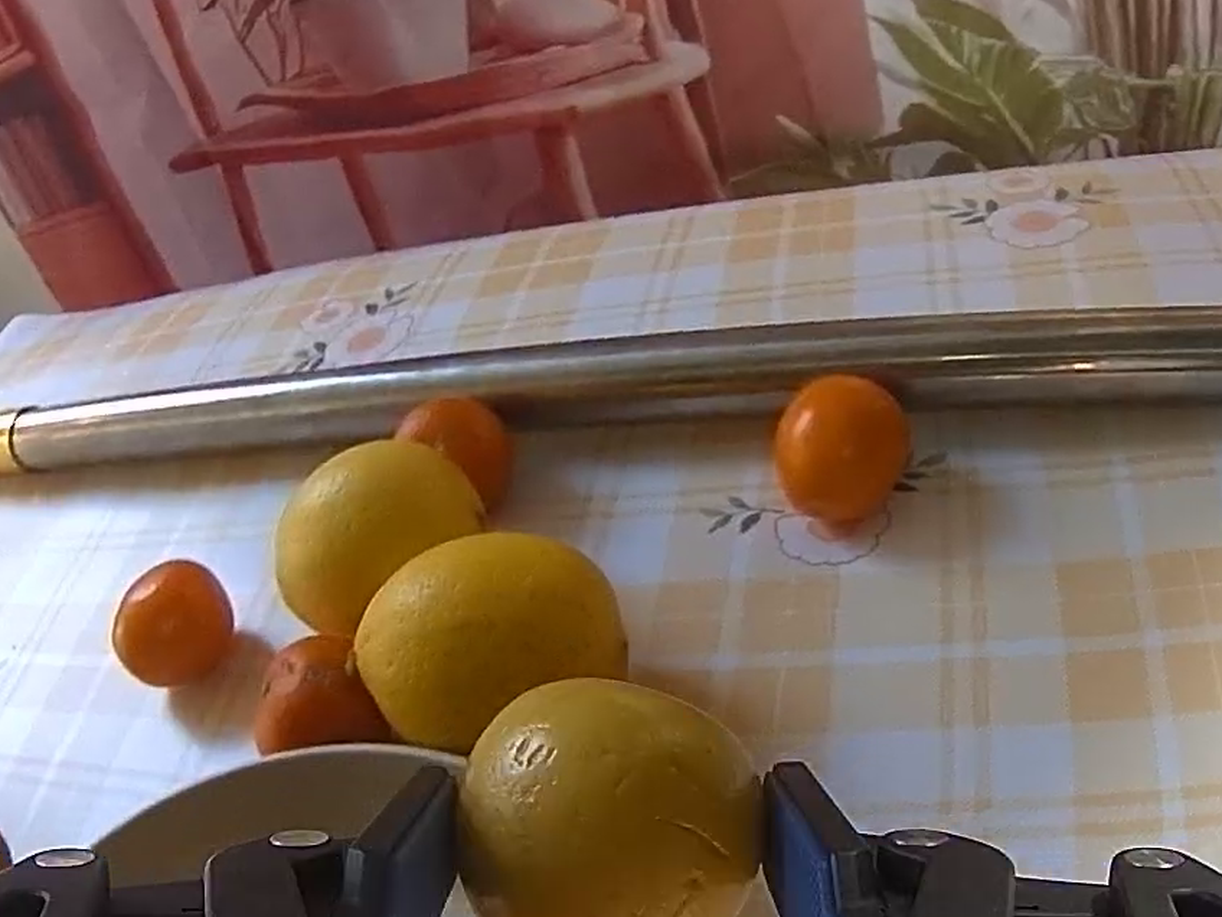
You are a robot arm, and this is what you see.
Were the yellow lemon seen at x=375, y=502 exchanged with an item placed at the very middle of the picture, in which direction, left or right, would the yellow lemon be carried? Right
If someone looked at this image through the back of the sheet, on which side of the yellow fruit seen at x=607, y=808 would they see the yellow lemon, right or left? Right
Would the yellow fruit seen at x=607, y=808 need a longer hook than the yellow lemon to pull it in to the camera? No
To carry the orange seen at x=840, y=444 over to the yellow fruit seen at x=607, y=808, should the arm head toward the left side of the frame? Yes
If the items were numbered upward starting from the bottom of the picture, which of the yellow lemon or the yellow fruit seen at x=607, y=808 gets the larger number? The yellow lemon
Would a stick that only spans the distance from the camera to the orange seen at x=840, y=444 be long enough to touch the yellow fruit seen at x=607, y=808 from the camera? Yes
